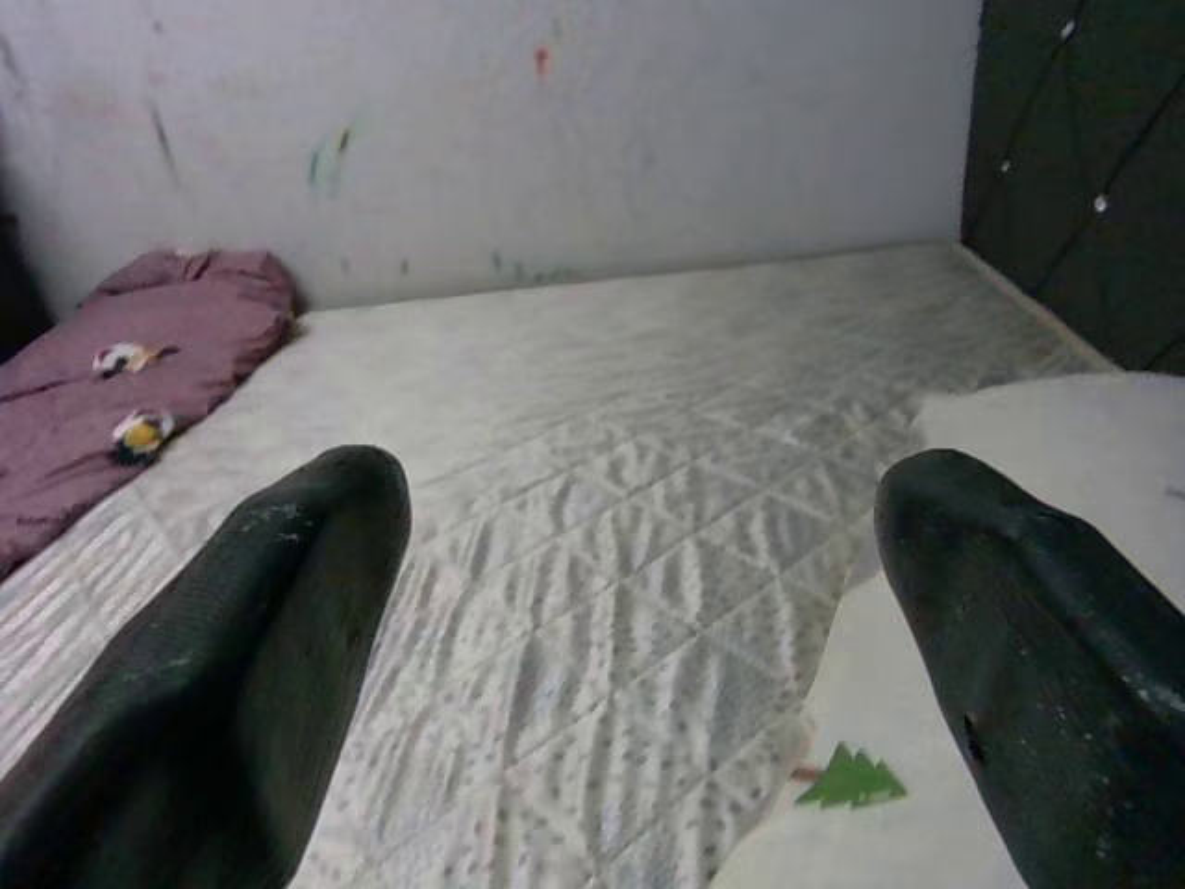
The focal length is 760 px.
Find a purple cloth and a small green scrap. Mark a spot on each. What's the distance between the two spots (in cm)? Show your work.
Purple cloth: at (60, 463), depth ≈ 98.5 cm
Small green scrap: at (858, 782), depth ≈ 35.1 cm
Offset in the image plane ≈ 83.7 cm
Depth offset = 98.5 − 35.1 = 63.4 cm
Straight-line distance = √(offset in the image plane² + depth offset²) = √(83.7² + 63.4²) = 105.0 cm
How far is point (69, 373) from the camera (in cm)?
123.3
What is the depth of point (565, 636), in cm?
63.6
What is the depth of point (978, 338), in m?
1.002
